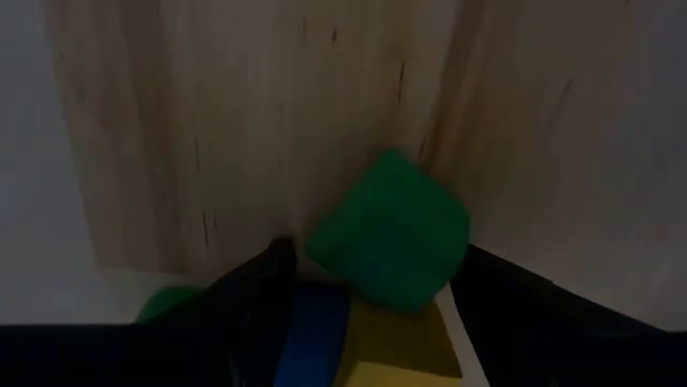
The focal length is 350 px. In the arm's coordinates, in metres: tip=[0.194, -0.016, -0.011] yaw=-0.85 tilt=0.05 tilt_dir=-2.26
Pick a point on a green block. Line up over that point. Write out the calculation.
Green block: pixel (389, 230)
Where the gripper would land: (378, 258)
Gap right in the image ~ 0.001 m
Gap up in the image ~ 0.021 m
Image right, in the arm's axes = (cos(yaw), sin(yaw)) = (cos(-0.85), sin(-0.85)) = (0.660, -0.751)
Image up, in the arm's axes = (-sin(yaw), cos(yaw)) = (0.751, 0.660)
Move = gap right * image right + gap up * image up = 0.001 * (0.660, -0.751) + 0.021 * (0.751, 0.660) = (0.016, 0.013) m
Goal = tip + move = (0.194, -0.016) + (0.016, 0.013) = (0.210, -0.003) m
Distance to move = sqrt(0.016**2 + 0.013**2) = 0.021 m
Lined up before moving (within 0.02 m)? 0.021 >= 0.02, so no
